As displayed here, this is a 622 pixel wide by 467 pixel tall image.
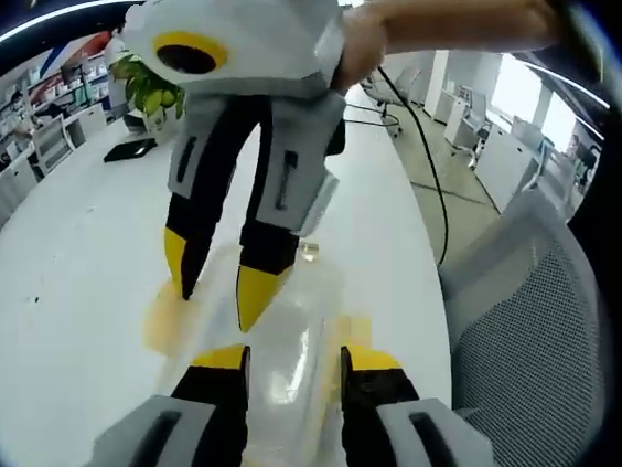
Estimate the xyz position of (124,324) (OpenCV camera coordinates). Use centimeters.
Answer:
(-20.9, 10.1, 18.5)

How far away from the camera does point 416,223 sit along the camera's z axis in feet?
1.138

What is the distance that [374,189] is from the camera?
39.9 centimetres

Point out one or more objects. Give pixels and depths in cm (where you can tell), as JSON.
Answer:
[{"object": "clear plastic container", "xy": [290, 347]}, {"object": "plant", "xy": [151, 88], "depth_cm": 39.5}, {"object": "grey mesh office chair", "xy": [533, 320]}, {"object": "black cable", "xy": [426, 146]}, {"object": "white table", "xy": [68, 297]}]

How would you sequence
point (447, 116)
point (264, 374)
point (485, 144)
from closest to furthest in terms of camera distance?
point (264, 374) → point (485, 144) → point (447, 116)

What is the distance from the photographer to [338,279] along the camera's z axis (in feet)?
0.861

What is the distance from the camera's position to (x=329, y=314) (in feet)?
0.759

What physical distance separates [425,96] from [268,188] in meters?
5.956

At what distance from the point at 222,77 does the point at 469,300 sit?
329 mm

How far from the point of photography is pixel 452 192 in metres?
2.121

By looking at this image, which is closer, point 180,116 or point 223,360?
point 223,360

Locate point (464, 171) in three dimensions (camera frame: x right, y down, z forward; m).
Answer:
(2.070, -0.832, 2.555)

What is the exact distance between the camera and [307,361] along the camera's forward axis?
194 millimetres

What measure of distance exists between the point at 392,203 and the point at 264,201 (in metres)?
0.314

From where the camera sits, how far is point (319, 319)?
0.226 metres

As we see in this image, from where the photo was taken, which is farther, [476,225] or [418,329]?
[476,225]

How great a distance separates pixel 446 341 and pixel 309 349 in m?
0.157

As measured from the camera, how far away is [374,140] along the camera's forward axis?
0.564 meters
